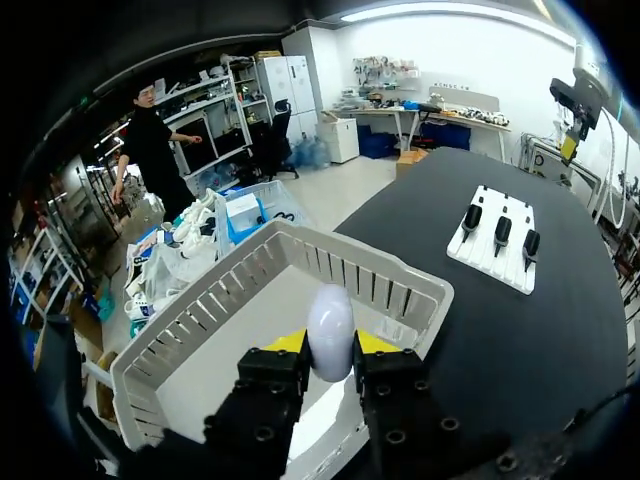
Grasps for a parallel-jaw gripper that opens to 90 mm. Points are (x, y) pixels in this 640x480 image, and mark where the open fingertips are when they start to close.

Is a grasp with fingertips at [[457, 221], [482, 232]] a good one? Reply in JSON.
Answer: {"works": true}

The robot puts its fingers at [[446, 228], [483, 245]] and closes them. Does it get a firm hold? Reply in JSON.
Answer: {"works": true}

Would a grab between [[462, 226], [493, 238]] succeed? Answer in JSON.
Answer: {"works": false, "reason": "finger_hits_object"}

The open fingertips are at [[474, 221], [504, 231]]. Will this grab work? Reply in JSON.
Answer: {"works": false, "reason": "finger_hits_object"}

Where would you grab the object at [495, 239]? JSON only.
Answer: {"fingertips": [[487, 234], [511, 246]]}

